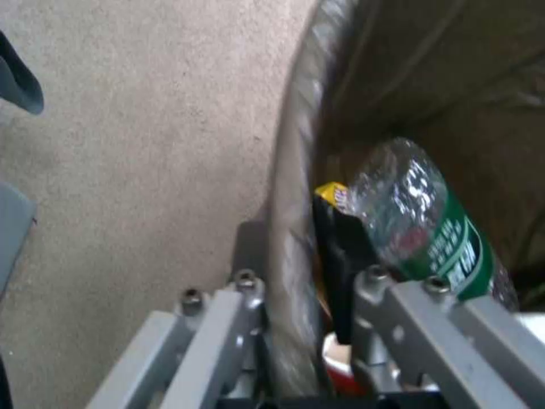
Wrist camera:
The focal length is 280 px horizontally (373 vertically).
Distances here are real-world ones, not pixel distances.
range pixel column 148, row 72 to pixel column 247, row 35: 14.7cm.
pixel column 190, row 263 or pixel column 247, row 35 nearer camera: Pixel column 190, row 263.
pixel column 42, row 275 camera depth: 30.2cm.
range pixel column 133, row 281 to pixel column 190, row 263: 6.4cm.
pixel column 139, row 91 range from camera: 36.4cm.
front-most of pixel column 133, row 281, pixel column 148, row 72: Pixel column 133, row 281.
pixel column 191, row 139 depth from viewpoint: 36.5cm.
